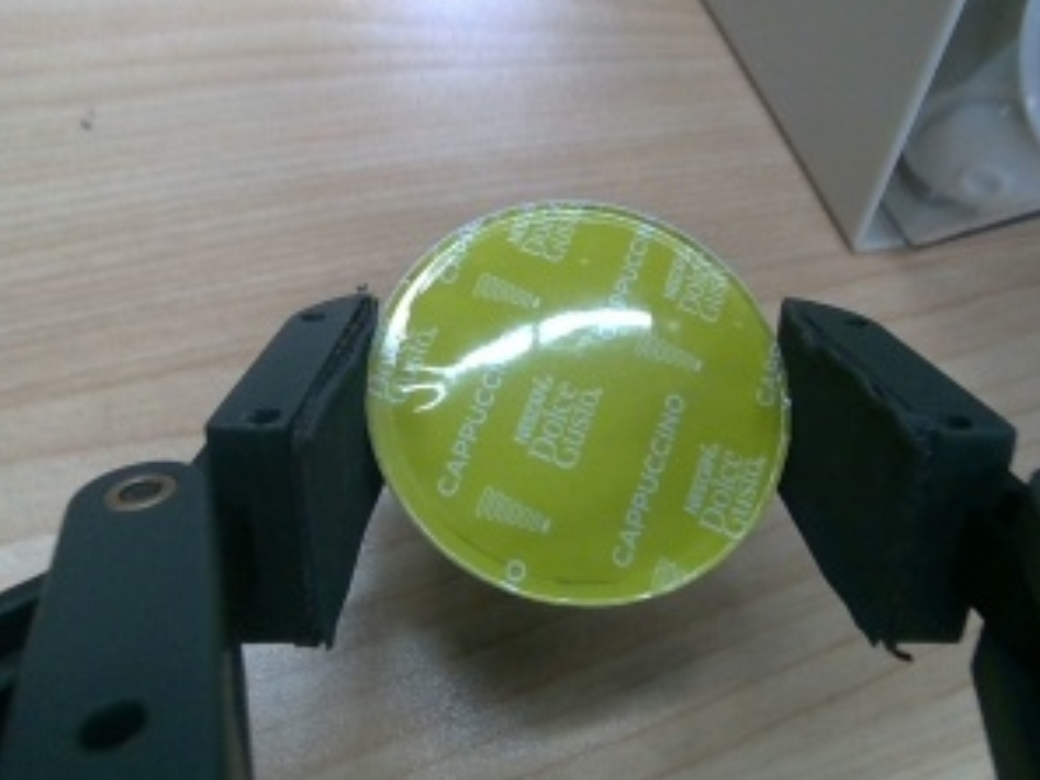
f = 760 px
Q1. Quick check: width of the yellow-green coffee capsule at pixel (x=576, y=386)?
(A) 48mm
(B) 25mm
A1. A

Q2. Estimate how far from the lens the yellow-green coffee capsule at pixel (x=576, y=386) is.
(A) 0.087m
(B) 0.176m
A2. A

